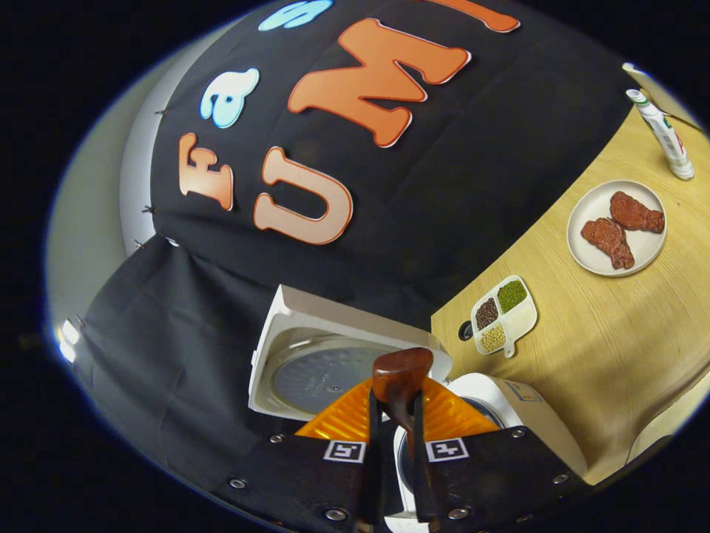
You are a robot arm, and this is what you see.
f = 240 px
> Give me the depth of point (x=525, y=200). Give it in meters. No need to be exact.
Approx. 0.49 meters.
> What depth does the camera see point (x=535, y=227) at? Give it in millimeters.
Approx. 458 millimeters.
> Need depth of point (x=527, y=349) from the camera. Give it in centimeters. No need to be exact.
Approx. 32 centimeters.
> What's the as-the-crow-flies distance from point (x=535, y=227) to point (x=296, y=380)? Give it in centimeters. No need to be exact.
Approx. 62 centimeters.
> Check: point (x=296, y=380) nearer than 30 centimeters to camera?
Yes.
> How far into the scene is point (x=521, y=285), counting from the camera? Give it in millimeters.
Approx. 410 millimeters.
